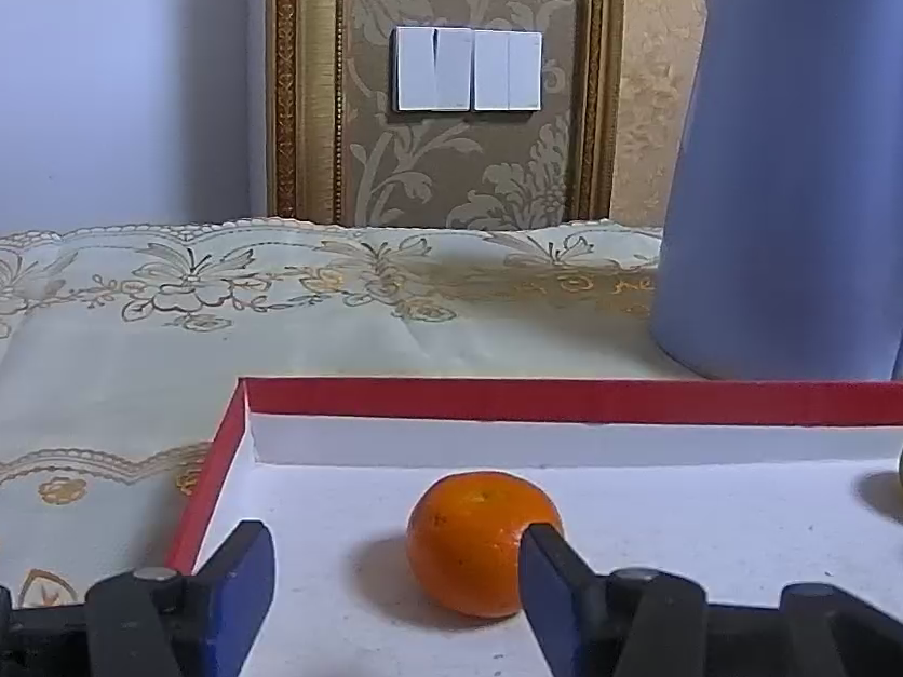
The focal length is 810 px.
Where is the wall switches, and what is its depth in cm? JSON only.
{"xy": [468, 68], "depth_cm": 83.1}
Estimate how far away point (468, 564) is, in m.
0.210
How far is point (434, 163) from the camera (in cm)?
86.4
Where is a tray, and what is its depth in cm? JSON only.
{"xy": [712, 542], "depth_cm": 25.4}
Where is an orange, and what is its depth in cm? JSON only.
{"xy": [479, 559], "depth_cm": 20.9}
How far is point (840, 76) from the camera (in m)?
0.305
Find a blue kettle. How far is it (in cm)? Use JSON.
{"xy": [803, 147], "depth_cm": 32.1}
